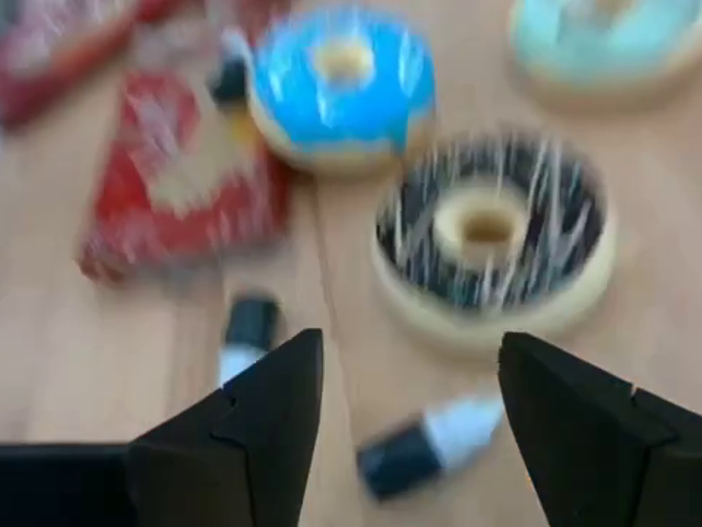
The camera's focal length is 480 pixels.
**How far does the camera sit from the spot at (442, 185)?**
Approx. 0.173 m

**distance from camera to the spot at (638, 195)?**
Approx. 0.177 m

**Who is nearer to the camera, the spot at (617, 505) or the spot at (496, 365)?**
The spot at (617, 505)

